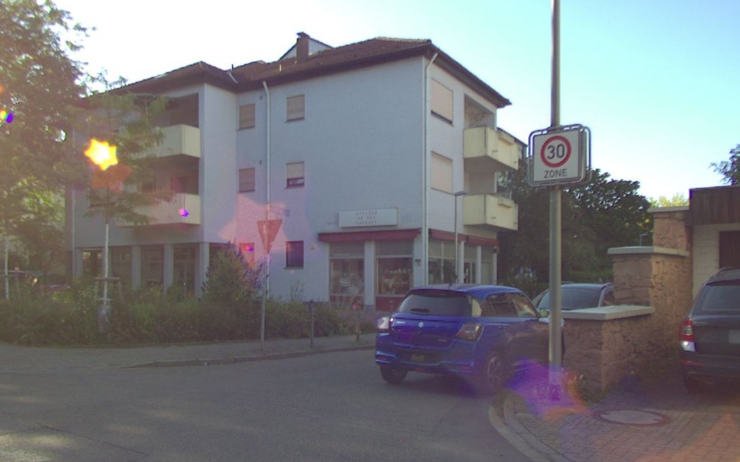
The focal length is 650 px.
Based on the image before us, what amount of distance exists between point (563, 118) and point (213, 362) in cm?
672

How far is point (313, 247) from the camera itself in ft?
87.1

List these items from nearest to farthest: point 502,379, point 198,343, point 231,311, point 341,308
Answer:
point 502,379 → point 198,343 → point 231,311 → point 341,308

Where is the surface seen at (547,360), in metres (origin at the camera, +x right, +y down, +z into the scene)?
(2.85, 2.04, 10.60)

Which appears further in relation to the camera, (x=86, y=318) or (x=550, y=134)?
(x=86, y=318)

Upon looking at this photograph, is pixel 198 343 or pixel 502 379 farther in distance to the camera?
pixel 198 343

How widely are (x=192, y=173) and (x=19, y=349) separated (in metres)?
18.4

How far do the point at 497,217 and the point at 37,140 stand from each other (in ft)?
73.1

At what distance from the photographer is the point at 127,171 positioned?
17.2 meters

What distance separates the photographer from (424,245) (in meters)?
24.3

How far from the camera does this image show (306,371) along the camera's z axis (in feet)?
32.5

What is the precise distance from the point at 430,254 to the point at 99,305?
14.2 m

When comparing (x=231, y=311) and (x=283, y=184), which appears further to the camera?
(x=283, y=184)

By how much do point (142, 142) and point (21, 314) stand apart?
191 inches

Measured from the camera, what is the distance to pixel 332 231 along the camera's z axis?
25.9 m

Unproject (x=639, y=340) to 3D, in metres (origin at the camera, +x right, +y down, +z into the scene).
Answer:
(3.76, 1.50, 9.38)

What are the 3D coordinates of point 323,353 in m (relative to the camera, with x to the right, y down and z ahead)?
(-0.92, 2.35, 12.64)

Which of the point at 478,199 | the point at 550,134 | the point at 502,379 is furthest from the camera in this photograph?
the point at 478,199

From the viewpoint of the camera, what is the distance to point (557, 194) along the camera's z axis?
3107cm

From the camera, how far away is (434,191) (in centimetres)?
2540

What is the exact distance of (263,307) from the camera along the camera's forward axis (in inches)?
533

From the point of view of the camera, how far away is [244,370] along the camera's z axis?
996cm

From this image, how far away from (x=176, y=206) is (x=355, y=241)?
751 centimetres
